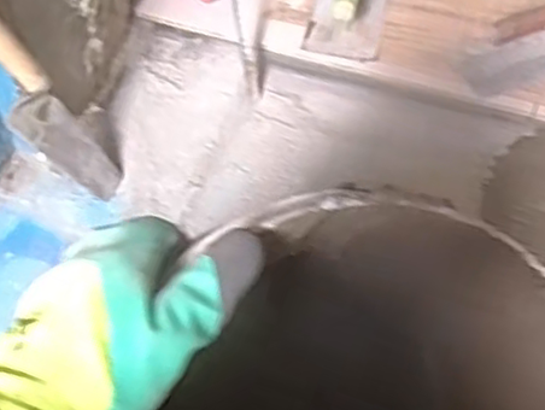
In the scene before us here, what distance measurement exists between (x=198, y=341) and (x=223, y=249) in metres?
0.046

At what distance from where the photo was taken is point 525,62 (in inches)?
40.04

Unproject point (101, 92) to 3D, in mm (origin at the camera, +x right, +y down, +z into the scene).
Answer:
(-223, -147, 1045)

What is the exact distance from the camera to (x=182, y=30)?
43.54 inches

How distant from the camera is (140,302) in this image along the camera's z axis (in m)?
0.345

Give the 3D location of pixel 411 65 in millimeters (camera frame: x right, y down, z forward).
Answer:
(190, -187, 1033)

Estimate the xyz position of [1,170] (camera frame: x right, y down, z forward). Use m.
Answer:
(-0.318, -0.039, 0.942)

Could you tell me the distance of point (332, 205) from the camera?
39.6cm

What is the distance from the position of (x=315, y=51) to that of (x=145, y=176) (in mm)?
294

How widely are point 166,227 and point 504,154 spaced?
2.237ft

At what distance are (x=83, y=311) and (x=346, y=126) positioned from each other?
28.03 inches

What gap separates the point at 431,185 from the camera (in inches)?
38.12

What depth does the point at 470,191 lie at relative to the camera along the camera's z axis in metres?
0.958

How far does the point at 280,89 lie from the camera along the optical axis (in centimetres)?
104.4

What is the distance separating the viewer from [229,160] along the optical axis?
3.219 feet

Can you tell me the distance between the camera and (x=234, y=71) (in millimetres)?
1063
